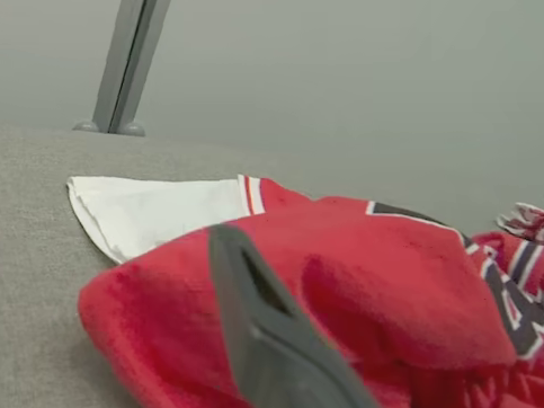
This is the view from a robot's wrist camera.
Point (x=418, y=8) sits 85.6 cm from the camera.
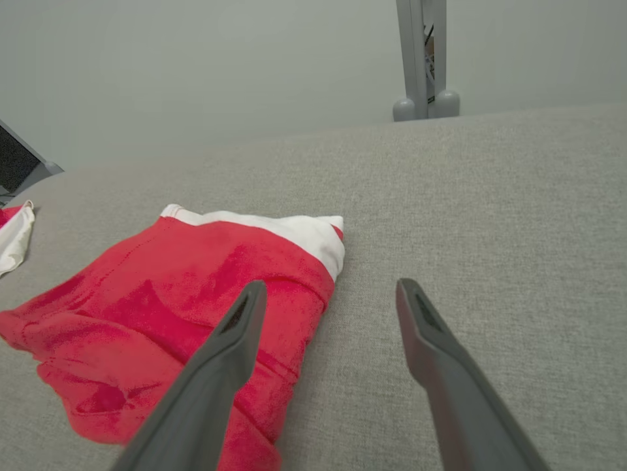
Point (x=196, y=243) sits 19.4 cm from the camera.
